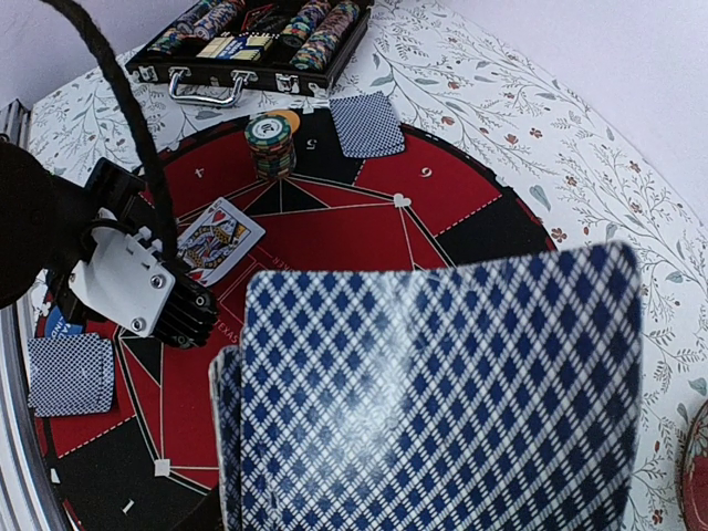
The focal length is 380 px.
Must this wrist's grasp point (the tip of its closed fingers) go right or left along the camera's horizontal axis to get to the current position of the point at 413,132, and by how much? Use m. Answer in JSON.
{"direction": "right", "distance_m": 0.058}

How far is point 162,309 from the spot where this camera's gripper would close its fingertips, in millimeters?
126

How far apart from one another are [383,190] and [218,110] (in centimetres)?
22.3

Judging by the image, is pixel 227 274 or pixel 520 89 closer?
pixel 227 274

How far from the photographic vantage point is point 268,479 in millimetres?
50

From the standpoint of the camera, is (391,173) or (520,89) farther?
(520,89)

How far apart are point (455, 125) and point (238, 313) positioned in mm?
292

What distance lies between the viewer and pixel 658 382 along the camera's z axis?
25.0 cm

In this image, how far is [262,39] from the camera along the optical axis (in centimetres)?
41.7

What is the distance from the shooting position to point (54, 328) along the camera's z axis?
10.01 inches

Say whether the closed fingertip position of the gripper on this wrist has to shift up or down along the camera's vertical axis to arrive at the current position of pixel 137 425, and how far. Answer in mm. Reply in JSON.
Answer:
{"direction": "down", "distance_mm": 68}

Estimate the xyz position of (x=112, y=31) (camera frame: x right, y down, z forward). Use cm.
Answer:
(-40.7, -38.7, 45.6)

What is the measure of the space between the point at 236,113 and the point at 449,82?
0.260 metres

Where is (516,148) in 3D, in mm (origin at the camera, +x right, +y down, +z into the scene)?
(173, -123, 370)

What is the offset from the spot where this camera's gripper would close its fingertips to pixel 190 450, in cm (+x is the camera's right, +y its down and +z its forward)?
(-11.7, 7.9, 13.1)

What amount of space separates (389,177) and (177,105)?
0.913 ft

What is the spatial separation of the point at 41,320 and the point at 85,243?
178mm

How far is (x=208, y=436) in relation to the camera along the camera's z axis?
9.05 inches

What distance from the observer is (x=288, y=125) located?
0.305m

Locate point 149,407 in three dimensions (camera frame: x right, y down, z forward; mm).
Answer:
(-152, 107, 236)

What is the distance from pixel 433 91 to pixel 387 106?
78 millimetres

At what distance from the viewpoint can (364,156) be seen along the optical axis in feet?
1.145

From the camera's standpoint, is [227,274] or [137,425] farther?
[227,274]

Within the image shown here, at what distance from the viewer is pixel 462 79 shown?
1.406ft

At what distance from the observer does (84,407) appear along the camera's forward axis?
223 millimetres

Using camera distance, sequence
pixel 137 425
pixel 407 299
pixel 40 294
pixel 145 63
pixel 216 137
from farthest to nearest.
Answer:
pixel 145 63
pixel 216 137
pixel 40 294
pixel 137 425
pixel 407 299

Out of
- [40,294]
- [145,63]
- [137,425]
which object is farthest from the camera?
[145,63]
